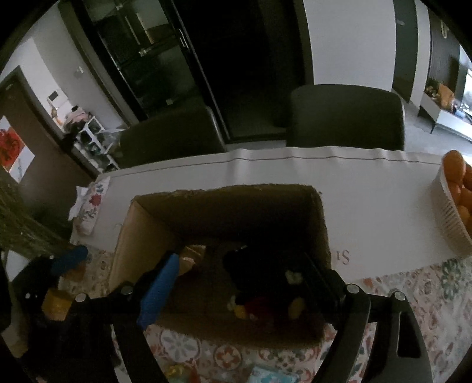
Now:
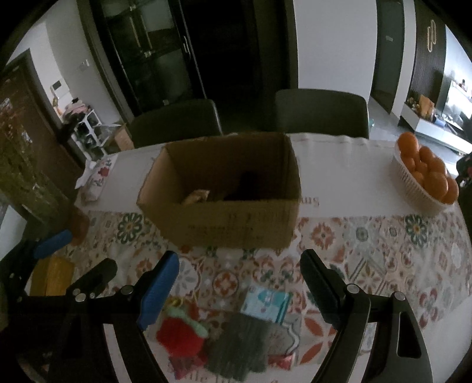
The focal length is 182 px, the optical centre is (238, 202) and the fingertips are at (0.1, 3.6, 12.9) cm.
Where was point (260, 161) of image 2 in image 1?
[275, 216]
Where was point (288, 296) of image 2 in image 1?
[296, 381]
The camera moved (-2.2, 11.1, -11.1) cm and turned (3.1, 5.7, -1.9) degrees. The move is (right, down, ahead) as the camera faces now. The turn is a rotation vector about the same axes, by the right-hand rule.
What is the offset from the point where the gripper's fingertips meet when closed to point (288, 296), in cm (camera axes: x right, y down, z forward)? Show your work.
Match in image 1: (296, 381)
Lens distortion: too large to triangulate
Depth by eye ≈ 25.5 cm
Right of the camera ≈ 8.0 cm
Down from the camera ≈ 15.0 cm
Offset = (right, down, depth) - fingertips = (8.0, 15.0, 25.5) - (0.1, 3.6, 12.9) = (7.9, 11.4, 12.6) cm
Between the fingers? no
